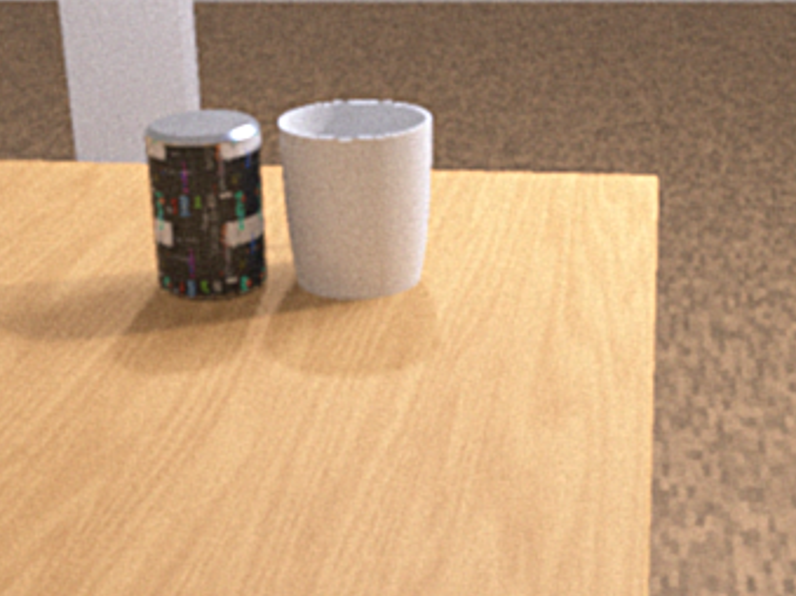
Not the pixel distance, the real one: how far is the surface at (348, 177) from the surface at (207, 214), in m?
0.093 m

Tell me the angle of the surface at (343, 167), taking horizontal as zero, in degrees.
89°

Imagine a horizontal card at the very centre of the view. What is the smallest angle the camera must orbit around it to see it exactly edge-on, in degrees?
21°

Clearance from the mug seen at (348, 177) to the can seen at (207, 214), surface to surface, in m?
0.012 m

